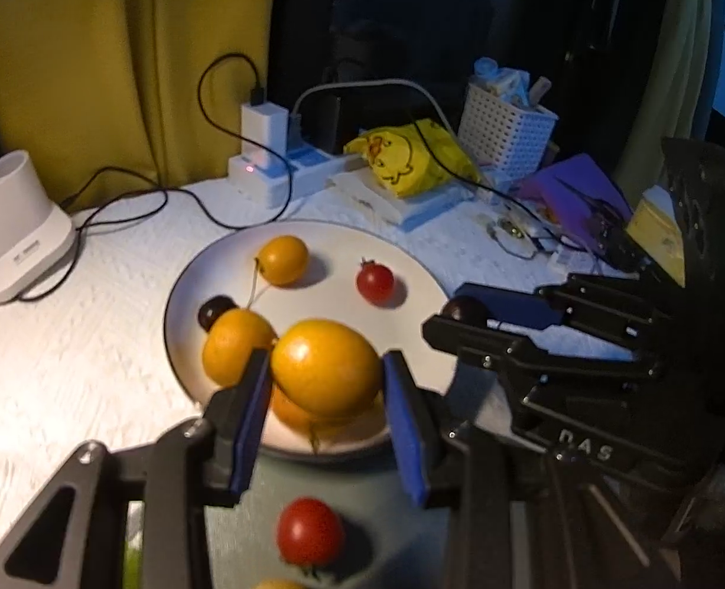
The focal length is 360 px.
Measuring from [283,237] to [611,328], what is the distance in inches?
8.12

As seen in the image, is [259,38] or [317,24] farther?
[317,24]

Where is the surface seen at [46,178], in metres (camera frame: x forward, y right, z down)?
(0.221, -0.283, -0.101)

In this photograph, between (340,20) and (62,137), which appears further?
(340,20)

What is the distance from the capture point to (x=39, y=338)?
0.169m

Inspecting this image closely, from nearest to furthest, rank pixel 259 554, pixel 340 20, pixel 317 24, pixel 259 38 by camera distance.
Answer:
pixel 259 554
pixel 259 38
pixel 317 24
pixel 340 20

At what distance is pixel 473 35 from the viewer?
20.78 inches

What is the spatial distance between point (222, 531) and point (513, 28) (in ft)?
3.033

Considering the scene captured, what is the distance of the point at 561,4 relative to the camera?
1.972ft

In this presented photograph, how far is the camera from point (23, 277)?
18.0 centimetres

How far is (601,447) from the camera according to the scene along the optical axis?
8.6cm

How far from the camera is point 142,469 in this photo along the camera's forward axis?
0.064 metres

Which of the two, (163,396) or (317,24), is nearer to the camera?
(163,396)

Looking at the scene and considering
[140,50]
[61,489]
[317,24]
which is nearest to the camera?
[61,489]

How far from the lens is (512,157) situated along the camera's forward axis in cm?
40.0

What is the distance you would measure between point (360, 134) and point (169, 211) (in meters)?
0.208

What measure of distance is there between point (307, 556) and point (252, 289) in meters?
0.170

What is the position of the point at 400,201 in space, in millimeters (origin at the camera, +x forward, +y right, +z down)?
(329, 37, -86)

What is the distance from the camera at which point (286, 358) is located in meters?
0.107

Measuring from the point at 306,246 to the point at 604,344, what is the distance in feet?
0.903

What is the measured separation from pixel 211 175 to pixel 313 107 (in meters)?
0.127

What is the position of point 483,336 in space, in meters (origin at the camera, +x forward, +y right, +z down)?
(0.149, 0.052, 0.018)

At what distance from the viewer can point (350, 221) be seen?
0.321m
